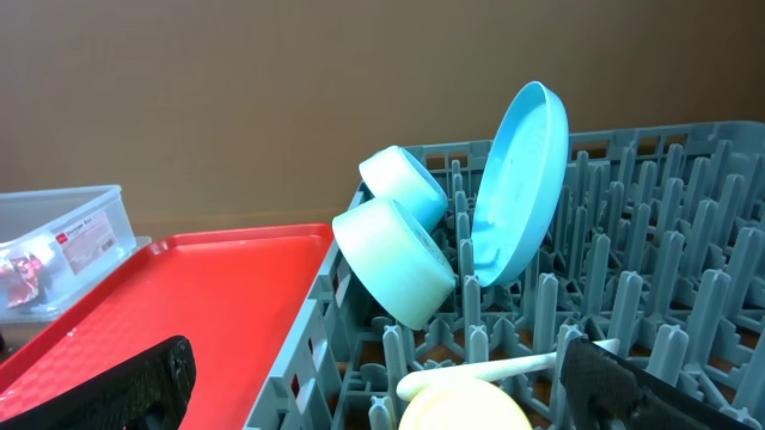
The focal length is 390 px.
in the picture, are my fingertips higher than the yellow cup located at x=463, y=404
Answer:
yes
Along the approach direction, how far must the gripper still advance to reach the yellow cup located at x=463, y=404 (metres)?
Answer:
approximately 0.046 m
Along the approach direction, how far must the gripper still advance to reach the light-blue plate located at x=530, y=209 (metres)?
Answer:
approximately 0.184 m
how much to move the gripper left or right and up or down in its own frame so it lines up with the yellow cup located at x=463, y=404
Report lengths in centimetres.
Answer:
3.6 cm right, 7.3 cm down
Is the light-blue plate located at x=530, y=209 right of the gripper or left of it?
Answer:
right
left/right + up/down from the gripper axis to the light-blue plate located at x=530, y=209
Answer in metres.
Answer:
0.108 m right, 0.042 m down
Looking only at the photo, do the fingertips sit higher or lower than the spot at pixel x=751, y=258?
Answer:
lower
